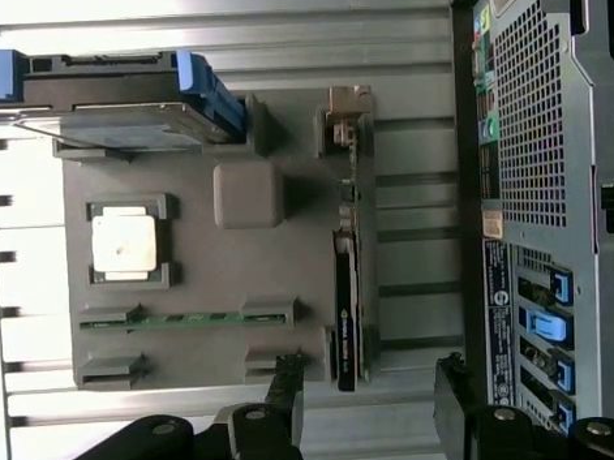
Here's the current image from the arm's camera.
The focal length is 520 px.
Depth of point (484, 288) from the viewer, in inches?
13.8
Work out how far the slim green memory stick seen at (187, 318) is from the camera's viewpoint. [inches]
14.0
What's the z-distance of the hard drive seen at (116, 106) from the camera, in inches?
8.5
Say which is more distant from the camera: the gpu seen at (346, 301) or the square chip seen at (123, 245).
square chip
